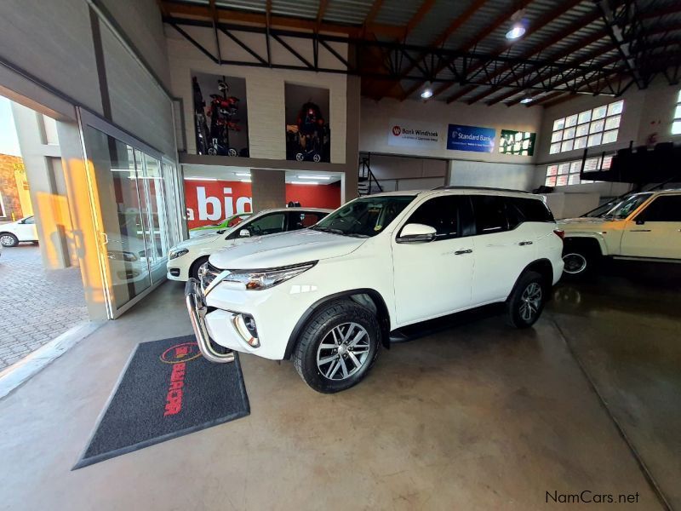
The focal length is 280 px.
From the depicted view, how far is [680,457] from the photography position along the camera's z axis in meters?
1.77

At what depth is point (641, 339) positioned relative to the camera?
10.9 feet

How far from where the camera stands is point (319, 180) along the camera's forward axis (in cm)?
1198

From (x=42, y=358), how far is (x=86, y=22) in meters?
3.85

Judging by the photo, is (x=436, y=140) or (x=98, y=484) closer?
(x=98, y=484)

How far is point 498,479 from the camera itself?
161 centimetres

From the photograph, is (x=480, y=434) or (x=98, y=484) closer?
(x=98, y=484)

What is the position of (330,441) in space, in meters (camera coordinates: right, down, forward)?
(-0.06, 1.23, 1.85)

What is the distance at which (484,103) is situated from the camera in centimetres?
1549

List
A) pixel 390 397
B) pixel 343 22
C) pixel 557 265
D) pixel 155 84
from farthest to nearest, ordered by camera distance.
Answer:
pixel 343 22 > pixel 155 84 > pixel 557 265 > pixel 390 397

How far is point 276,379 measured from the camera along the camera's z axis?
2.49 meters

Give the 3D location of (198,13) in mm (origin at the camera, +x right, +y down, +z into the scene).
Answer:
(-3629, -6200, 7176)

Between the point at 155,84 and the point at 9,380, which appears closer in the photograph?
the point at 9,380

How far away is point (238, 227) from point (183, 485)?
12.4ft

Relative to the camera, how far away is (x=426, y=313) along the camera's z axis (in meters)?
2.62

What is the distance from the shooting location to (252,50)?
7.89 m

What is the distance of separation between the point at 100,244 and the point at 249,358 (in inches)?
99.5

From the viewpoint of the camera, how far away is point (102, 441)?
1813 mm

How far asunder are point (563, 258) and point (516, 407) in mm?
5314

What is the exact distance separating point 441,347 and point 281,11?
8.98 meters

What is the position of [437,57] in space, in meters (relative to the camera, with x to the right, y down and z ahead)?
(3.37, -6.85, 9.70)

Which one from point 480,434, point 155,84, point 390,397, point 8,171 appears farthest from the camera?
point 8,171

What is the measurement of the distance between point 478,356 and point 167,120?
27.1 feet
